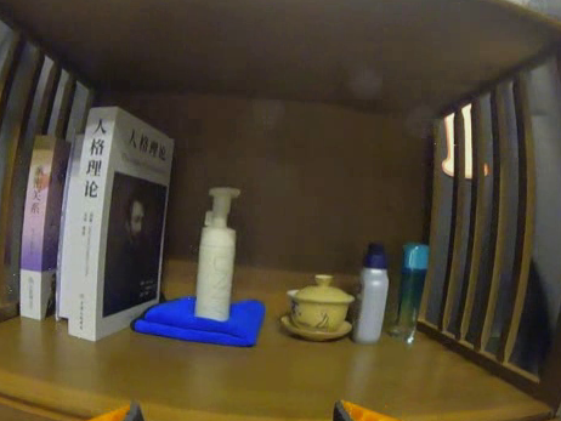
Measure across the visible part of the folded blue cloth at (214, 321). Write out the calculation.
Physical size ≈ 13.7 cm
Opposite edges: (140, 317), (260, 324)
Apparent size = √((260 - 140)² + (324 - 317)²) = 120 px
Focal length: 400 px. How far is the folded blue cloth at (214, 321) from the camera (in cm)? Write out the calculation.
Distance from the camera = focal length · physical size / apparent size = 400 · 13.7 / 120 = 45.7 cm
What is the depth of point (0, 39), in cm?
86.8
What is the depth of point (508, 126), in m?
0.361
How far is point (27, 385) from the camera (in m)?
0.254
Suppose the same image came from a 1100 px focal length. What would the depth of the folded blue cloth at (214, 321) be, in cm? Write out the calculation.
Distance from the camera = focal length · physical size / apparent size = 1100 · 13.7 / 120 = 125.6 cm
